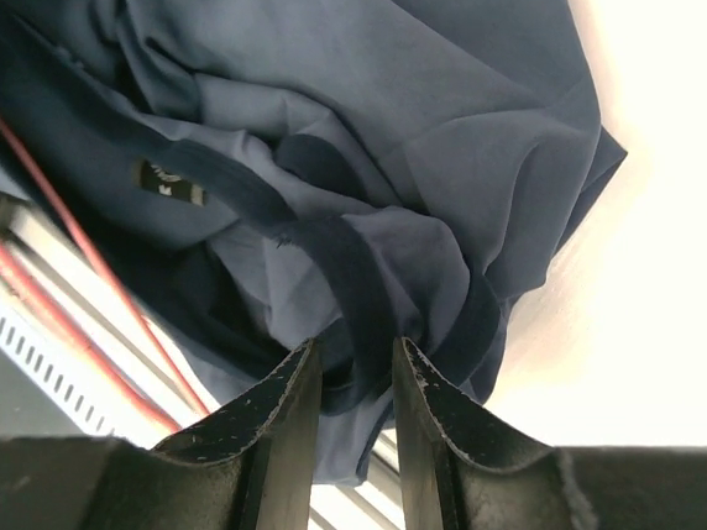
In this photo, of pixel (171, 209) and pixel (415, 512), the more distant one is pixel (171, 209).
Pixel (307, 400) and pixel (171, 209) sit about 16 cm from each other.
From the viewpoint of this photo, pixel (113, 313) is 32 cm away.
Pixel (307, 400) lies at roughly 11 cm from the camera.
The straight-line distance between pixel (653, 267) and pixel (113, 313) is 31 cm.
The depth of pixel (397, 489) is 26 cm.
